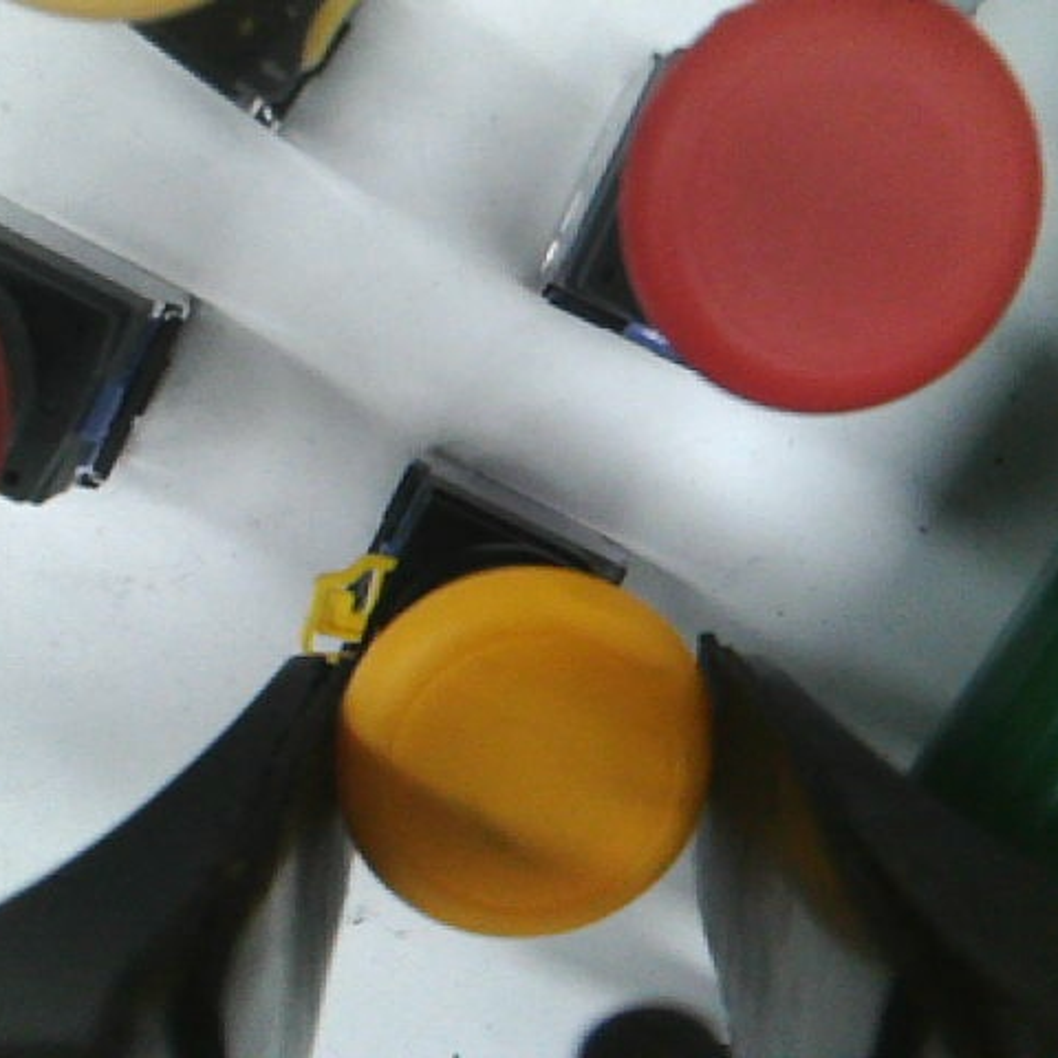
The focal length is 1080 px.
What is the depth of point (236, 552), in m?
0.177
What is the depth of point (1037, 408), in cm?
18.0
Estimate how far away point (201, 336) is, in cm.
16.9
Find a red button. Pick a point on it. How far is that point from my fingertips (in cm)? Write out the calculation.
Where the fingertips would meet: at (516, 793), depth ≈ 11.6 cm
Red button: at (834, 175), depth ≈ 9.6 cm
Ahead = object depth − fingertip depth = 9.6 − 11.6 = -2.0 cm
Right of the fingertips ≈ 2.8 cm
Down from the fingertips ≈ -6.0 cm
Total distance = √(ahead² + right² + down²) = √((-2.0)² + 2.8² + (-6.0)²) = 6.9 cm
